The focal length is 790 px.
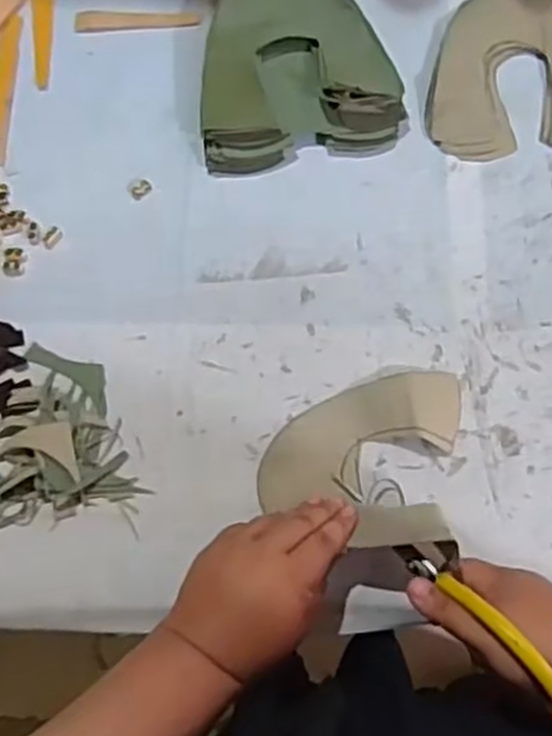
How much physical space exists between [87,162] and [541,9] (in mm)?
426

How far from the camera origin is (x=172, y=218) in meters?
0.66

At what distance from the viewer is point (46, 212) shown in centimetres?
67.0

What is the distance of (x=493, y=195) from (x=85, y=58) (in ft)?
1.27

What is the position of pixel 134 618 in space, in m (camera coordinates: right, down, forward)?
(-0.097, 0.174, 0.574)

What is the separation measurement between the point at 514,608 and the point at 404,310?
250mm

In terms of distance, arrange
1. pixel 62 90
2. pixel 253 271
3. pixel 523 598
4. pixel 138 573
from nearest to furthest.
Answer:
pixel 523 598
pixel 138 573
pixel 253 271
pixel 62 90

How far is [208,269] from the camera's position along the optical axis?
64.8 centimetres

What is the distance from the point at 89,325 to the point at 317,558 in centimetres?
27.0

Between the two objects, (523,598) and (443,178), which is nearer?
(523,598)

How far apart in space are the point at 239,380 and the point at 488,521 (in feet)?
0.71

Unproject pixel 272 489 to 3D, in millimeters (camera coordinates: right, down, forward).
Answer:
(-1, 89, 590)

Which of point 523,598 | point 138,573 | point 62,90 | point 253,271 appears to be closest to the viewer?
point 523,598

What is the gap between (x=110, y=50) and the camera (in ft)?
2.35

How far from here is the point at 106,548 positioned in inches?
23.23

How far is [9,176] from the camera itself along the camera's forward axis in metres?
0.69

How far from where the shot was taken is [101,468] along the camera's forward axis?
1.983 ft

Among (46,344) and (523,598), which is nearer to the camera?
(523,598)

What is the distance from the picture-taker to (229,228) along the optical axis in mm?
655

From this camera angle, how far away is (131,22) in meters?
0.72

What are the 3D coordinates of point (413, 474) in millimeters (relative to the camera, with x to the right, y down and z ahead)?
(104, 80, 592)

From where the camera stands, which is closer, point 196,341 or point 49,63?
point 196,341

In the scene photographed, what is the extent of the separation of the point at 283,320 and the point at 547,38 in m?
0.35
